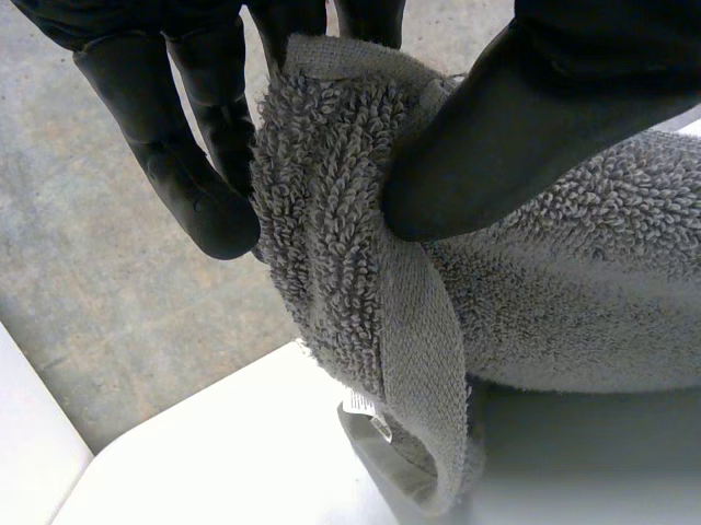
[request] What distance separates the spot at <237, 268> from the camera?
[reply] Looking through the camera, the spot at <237, 268> is about 63.8 cm away.
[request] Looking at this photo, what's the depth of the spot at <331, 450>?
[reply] The scene depth at the spot at <331, 450> is 33.5 cm.
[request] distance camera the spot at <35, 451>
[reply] The image puts the spot at <35, 451> at a depth of 50.2 cm.
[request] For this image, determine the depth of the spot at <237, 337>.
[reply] From the lens, the spot at <237, 337> is about 64.9 cm away.
